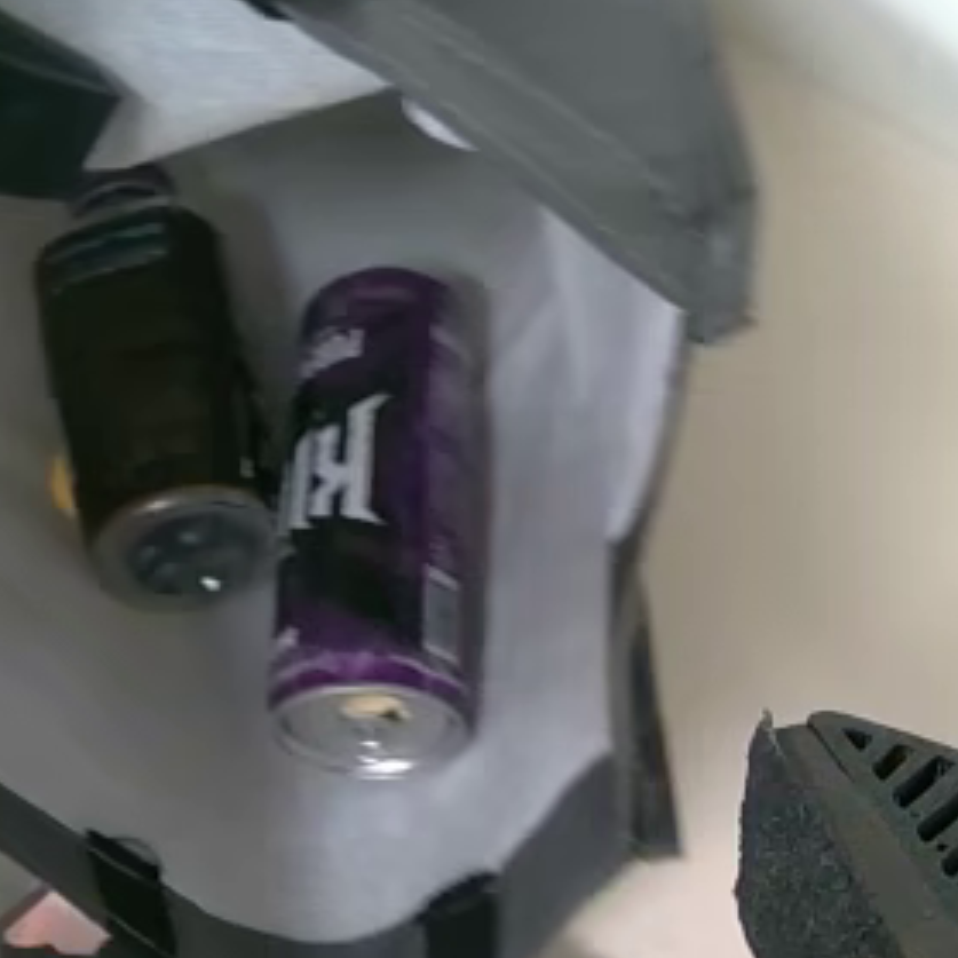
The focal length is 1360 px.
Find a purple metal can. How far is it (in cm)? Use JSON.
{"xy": [386, 492], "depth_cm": 37.9}
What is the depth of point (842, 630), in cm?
40.0
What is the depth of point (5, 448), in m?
0.41
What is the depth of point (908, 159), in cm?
46.9
